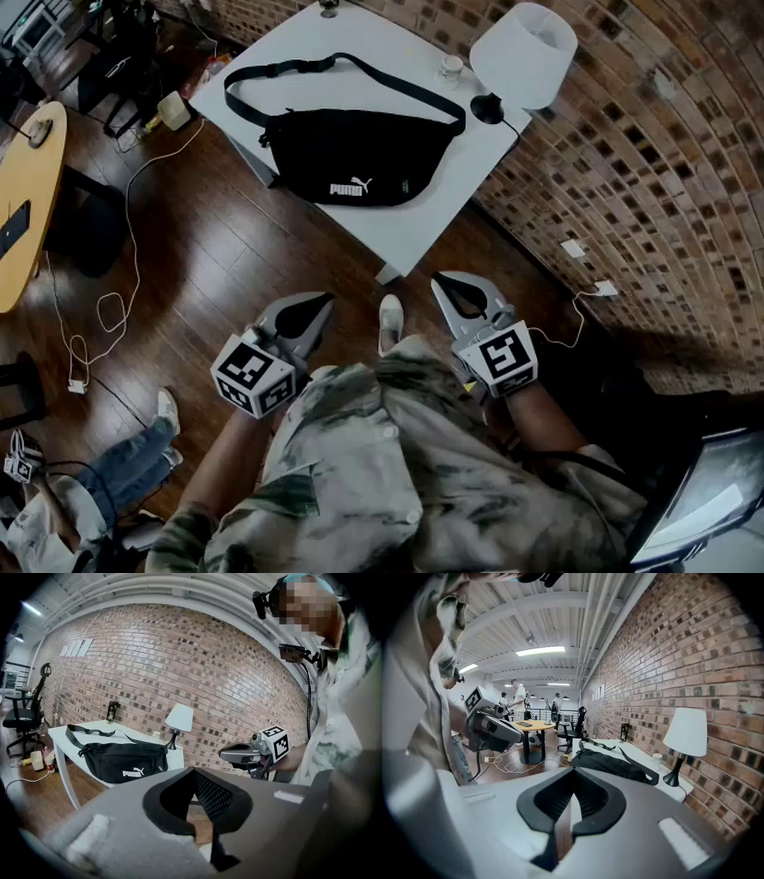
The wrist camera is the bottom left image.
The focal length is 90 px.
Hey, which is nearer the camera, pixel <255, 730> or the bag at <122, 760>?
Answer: The bag at <122, 760>.
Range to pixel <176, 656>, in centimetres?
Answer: 73.5 centimetres.
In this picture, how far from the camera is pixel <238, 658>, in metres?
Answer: 0.804 metres.
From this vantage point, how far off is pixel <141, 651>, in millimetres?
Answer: 682 millimetres.
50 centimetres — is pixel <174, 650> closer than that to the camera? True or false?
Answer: False.
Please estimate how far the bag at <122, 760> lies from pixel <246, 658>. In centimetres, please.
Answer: 138.3 centimetres.
